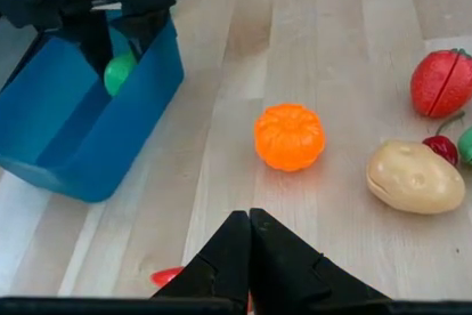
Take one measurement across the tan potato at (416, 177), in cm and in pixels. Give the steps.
True size ≈ 4.1 cm
Opposite edges: (394, 208), (435, 154)
Size in pixels = √((435 − 394)² + (208 − 154)²) = 68 px
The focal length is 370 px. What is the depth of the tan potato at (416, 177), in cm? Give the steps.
Depth = focal length × true size / size in pixels = 370 × 4.1 / 68 = 22.3 cm
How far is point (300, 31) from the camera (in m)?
0.379
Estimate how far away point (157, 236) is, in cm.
28.1
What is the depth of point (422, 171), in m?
0.219
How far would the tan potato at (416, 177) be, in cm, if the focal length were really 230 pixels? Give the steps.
Depth = focal length × true size / size in pixels = 230 × 4.1 / 68 = 13.9 cm
